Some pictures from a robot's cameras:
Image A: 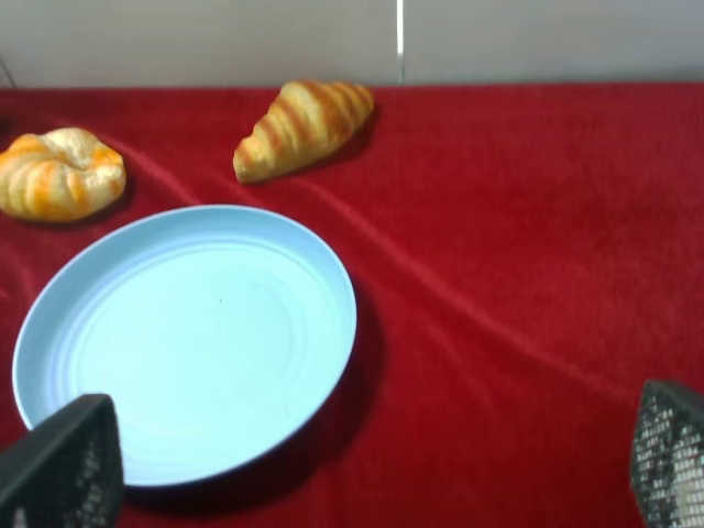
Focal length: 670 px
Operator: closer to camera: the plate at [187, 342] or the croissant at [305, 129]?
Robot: The plate
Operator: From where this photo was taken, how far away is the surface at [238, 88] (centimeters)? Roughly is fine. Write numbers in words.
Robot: Sixty-eight centimetres
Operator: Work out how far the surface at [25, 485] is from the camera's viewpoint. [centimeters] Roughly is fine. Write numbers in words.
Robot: Eight centimetres
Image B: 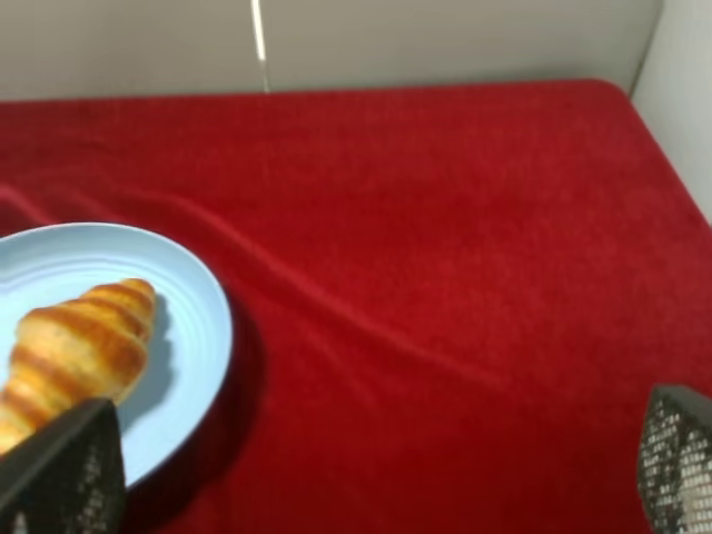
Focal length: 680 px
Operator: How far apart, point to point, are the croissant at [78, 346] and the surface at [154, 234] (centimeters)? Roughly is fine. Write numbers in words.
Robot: Twelve centimetres
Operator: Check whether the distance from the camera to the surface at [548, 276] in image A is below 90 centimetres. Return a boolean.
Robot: True
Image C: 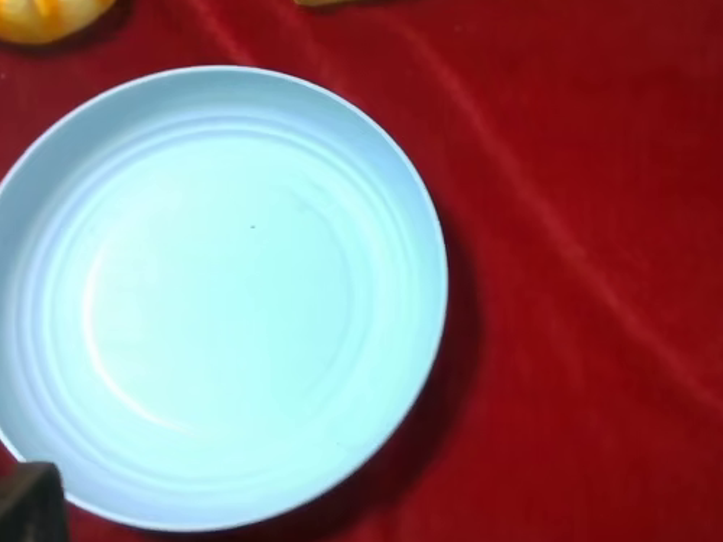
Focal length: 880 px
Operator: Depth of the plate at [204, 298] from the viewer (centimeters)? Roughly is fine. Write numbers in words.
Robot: Forty-three centimetres
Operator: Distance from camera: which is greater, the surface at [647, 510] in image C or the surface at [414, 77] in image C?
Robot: The surface at [414, 77] in image C
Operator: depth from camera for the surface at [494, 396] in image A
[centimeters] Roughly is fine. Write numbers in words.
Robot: Forty-three centimetres
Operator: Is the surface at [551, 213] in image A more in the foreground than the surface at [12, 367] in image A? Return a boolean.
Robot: False
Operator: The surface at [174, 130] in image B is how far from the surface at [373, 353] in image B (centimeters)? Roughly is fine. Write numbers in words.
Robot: Thirty centimetres
